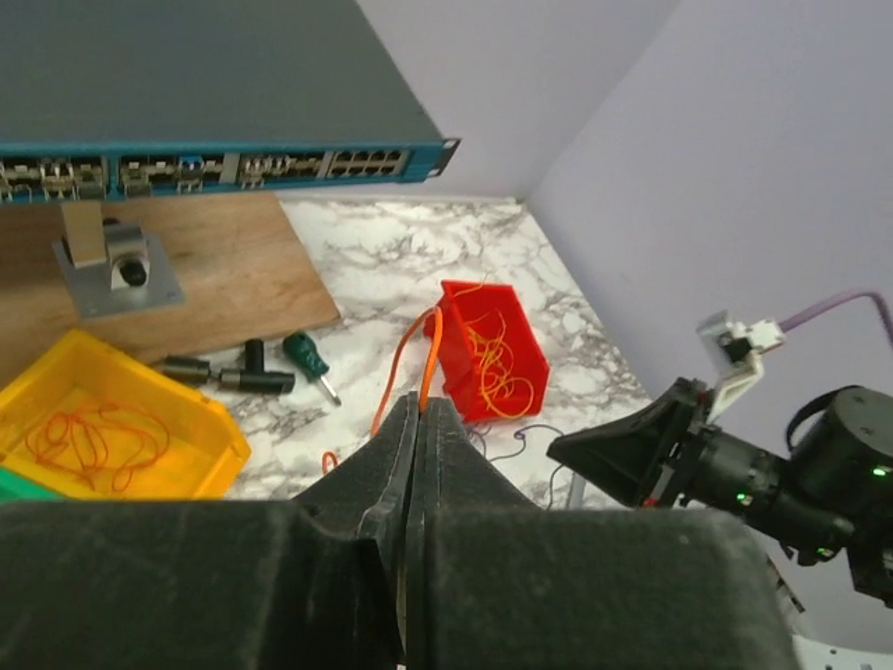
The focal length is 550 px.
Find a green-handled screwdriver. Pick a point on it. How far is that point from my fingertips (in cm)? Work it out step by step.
Where the fingertips would meet: at (426, 410), depth ≈ 14.9 cm
Green-handled screwdriver: at (299, 348), depth ≈ 61.1 cm
Ahead = object depth - fingertip depth = 61.1 - 14.9 = 46.2 cm
Right of the fingertips ≈ -16.2 cm
Down from the fingertips ≈ -1.1 cm
Straight-line distance = √(ahead² + right² + down²) = √(46.2² + (-16.2)² + (-1.1)²) = 49.0 cm
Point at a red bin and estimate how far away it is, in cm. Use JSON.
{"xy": [482, 313], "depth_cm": 78.9}
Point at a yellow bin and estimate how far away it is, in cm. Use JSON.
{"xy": [98, 425], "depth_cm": 49.3}
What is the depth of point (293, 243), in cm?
71.3
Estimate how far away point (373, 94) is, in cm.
41.8
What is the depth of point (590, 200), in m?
0.99
